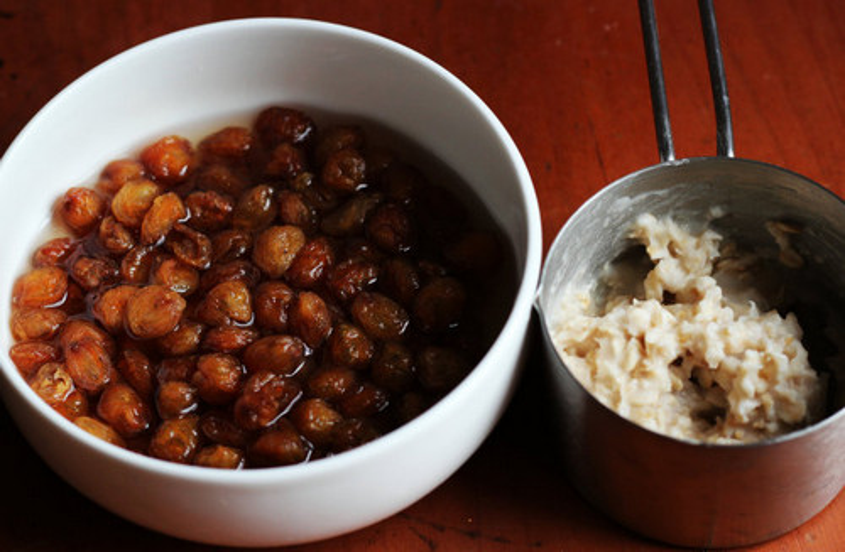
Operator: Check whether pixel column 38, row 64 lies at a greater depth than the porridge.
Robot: Yes.
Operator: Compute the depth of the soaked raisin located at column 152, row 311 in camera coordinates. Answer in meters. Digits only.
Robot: 0.444
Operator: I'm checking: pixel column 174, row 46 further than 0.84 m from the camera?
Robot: No.
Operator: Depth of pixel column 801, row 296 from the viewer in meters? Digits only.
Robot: 0.472
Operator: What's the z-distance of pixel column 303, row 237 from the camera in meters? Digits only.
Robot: 0.465
